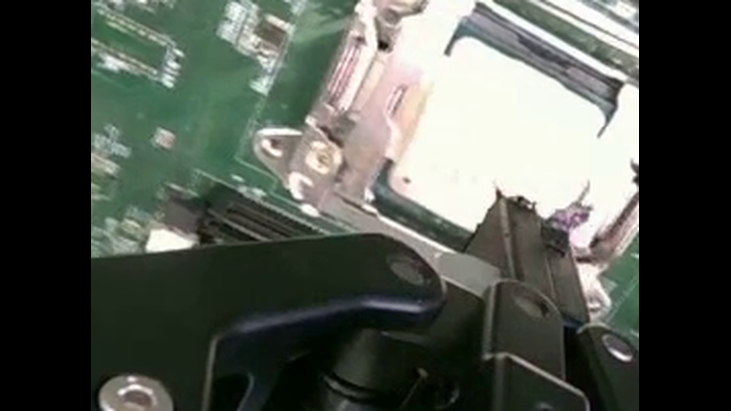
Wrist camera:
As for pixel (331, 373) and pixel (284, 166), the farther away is pixel (284, 166).
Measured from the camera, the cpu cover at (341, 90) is 0.20 meters away.
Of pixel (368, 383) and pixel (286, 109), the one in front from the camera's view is pixel (368, 383).
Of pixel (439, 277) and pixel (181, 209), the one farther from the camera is pixel (181, 209).
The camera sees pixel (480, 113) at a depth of 0.19 meters.
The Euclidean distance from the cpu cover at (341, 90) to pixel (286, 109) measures 0.02 meters.
